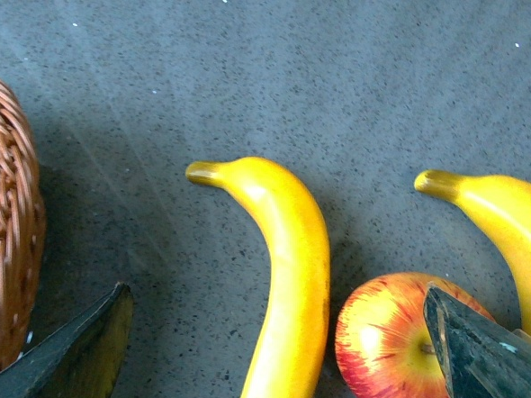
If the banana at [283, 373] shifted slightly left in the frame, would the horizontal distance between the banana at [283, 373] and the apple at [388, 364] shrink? no
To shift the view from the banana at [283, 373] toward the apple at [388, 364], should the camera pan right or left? right
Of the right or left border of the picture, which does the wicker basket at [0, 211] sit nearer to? left
